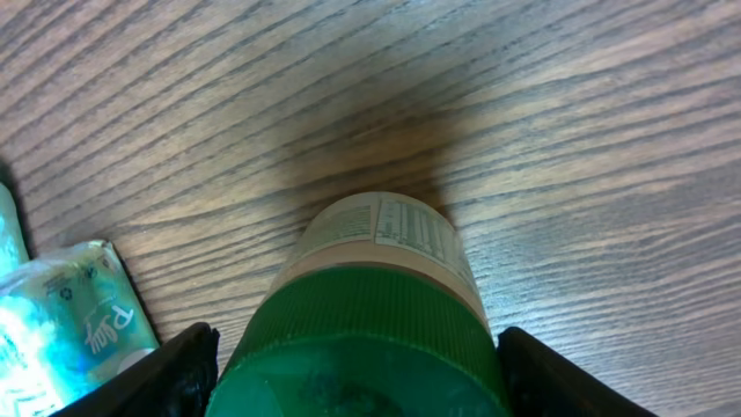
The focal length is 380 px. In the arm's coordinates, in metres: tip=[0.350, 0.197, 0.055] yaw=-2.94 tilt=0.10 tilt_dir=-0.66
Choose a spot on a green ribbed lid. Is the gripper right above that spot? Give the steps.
Green ribbed lid: pixel (364, 345)
Going straight down, the gripper lands at: (378, 242)
Offset right in the image ≈ 0.002 m
Offset up in the image ≈ 0.019 m (measured in the arm's xy plane; from this camera angle, the point appears below the landing spot)
Image right, in the arm's axes = (cos(yaw), sin(yaw)) = (cos(-2.94), sin(-2.94)) = (-0.980, -0.200)
Image up, in the arm's axes = (-sin(yaw), cos(yaw)) = (0.200, -0.980)
Move = offset right · image right + offset up · image up = 0.002 · (-0.980, -0.200) + 0.019 · (0.200, -0.980) = (0.002, -0.019) m
Goal = tip + move = (0.350, 0.197) + (0.002, -0.019) = (0.352, 0.178) m
Distance to move = √(0.002² + (-0.019)²) = 0.019 m
Lined up (within 0.02 m)? 0.019 < 0.02, so yes
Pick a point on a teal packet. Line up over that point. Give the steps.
Teal packet: pixel (75, 329)
Going straight down, the gripper lands at: (378, 242)
Offset right in the image ≈ -0.108 m
Offset up in the image ≈ -0.023 m
Image right, in the arm's axes = (cos(yaw), sin(yaw)) = (cos(-2.94), sin(-2.94)) = (-0.980, -0.200)
Image up, in the arm's axes = (-sin(yaw), cos(yaw)) = (0.200, -0.980)
Move = offset right · image right + offset up · image up = -0.108 · (-0.980, -0.200) + (-0.023) · (0.200, -0.980) = (0.101, 0.044) m
Goal = tip + move = (0.350, 0.197) + (0.101, 0.044) = (0.451, 0.241) m
Distance to move = √(0.101² + 0.044²) = 0.110 m
Lined up to begin with (within 0.02 m)? 0.110 ≥ 0.02, so no
